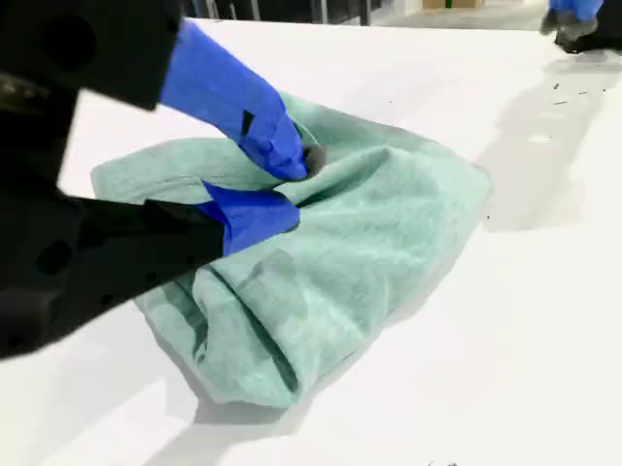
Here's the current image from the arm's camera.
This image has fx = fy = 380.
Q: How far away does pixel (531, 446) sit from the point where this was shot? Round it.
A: 7 centimeters
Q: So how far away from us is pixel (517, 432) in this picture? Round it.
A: 7 centimeters
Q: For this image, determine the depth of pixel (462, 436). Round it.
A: 7 centimeters
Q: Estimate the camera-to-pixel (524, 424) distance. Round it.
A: 7 centimeters
